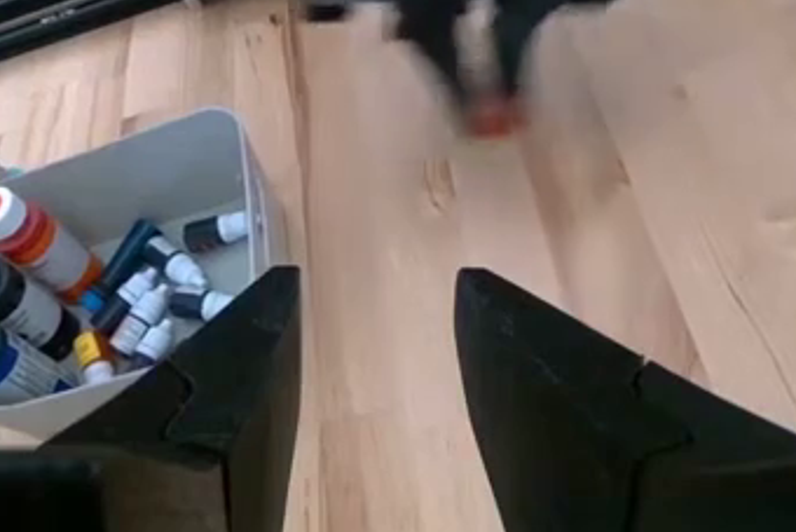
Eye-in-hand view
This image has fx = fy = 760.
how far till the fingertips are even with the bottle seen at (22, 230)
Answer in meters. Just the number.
0.291
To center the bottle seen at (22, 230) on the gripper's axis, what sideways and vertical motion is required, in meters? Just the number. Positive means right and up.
(-0.174, -0.118)
